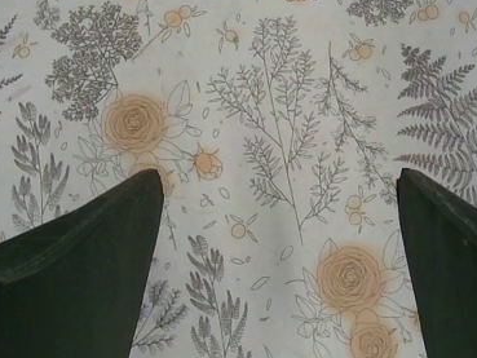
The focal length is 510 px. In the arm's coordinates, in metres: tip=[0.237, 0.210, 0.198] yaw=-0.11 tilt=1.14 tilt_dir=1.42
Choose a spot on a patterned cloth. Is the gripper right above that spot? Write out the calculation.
Patterned cloth: at (356, 34)
Spot straight below the gripper: (258, 221)
Offset right in the image ~ 0.067 m
Offset up in the image ~ 0.130 m
Image right, in the arm's axes = (cos(yaw), sin(yaw)) = (cos(-0.11), sin(-0.11)) = (0.994, -0.110)
Image up, in the arm's axes = (-sin(yaw), cos(yaw)) = (0.110, 0.994)
Move = offset right * image right + offset up * image up = 0.067 * (0.994, -0.110) + 0.130 * (0.110, 0.994) = (0.081, 0.122) m
Goal = tip + move = (0.237, 0.210) + (0.081, 0.122) = (0.318, 0.332) m
Distance to move = sqrt(0.081**2 + 0.122**2) = 0.146 m
Lined up (within 0.02 m)? 0.146 >= 0.02, so no
